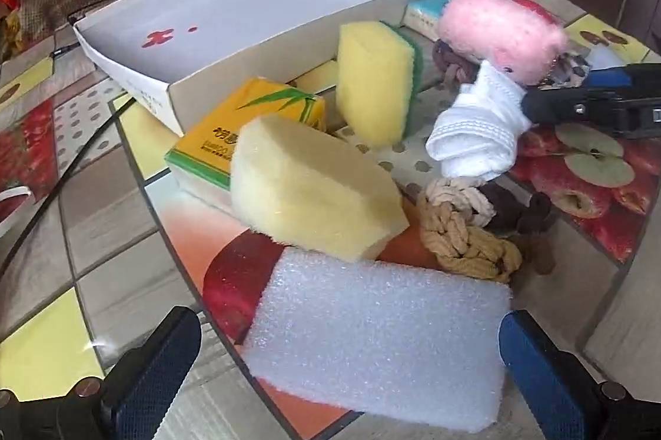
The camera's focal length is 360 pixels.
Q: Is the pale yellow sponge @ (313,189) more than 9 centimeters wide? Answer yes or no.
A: No
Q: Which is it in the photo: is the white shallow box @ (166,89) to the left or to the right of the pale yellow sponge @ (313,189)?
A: left
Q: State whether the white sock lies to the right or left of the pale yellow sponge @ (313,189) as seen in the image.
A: right
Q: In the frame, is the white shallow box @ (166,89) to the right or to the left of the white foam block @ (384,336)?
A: left
